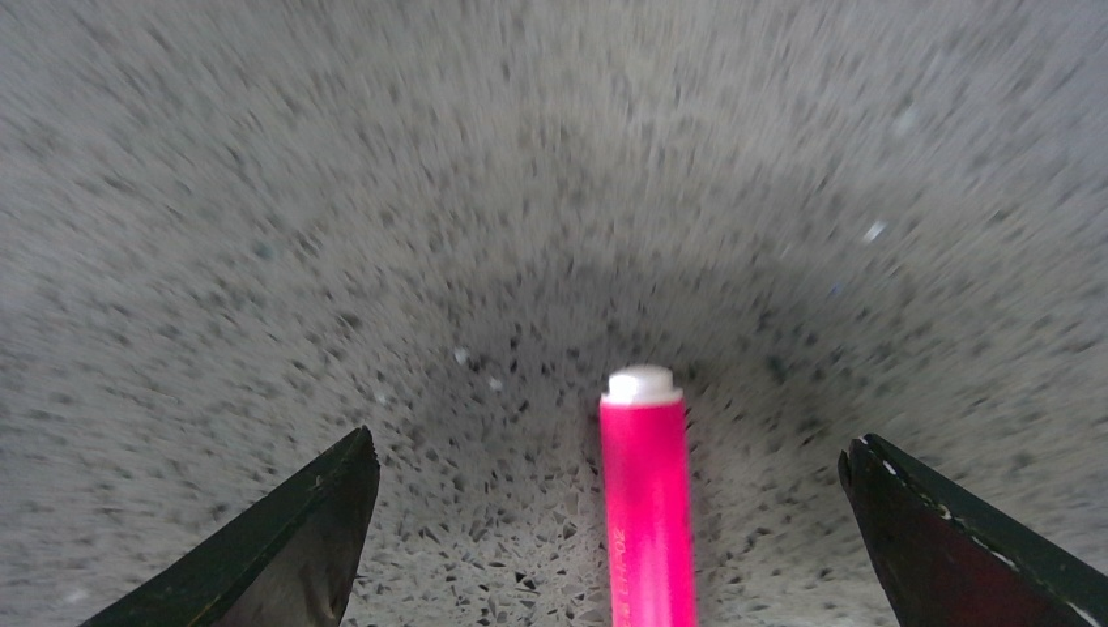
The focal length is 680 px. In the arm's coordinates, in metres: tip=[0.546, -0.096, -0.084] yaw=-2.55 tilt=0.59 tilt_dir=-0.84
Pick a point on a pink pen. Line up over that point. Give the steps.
Pink pen: at (647, 510)
Where the gripper would land: (605, 430)
Gap right in the image ≈ 0.008 m
Gap up in the image ≈ -0.016 m
Image right, in the arm's axes = (cos(yaw), sin(yaw)) = (cos(-2.55), sin(-2.55)) = (-0.830, -0.558)
Image up, in the arm's axes = (-sin(yaw), cos(yaw)) = (0.558, -0.830)
Move = gap right × image right + gap up × image up = 0.008 × (-0.830, -0.558) + (-0.016) × (0.558, -0.830) = (-0.016, 0.009) m
Goal = tip + move = (0.546, -0.096) + (-0.016, 0.009) = (0.530, -0.087) m
Distance to move = √((-0.016)² + 0.009²) = 0.018 m
Already lined up (within 0.02 m)? 0.018 < 0.02, so yes
